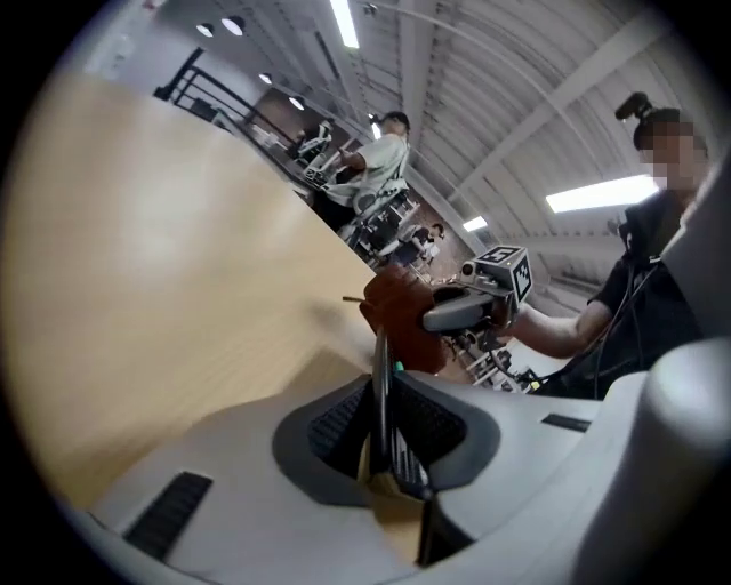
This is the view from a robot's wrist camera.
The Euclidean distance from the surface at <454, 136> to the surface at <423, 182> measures 2.0 meters.
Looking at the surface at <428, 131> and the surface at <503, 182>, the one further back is the surface at <428, 131>.
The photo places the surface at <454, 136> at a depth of 2.4 meters.
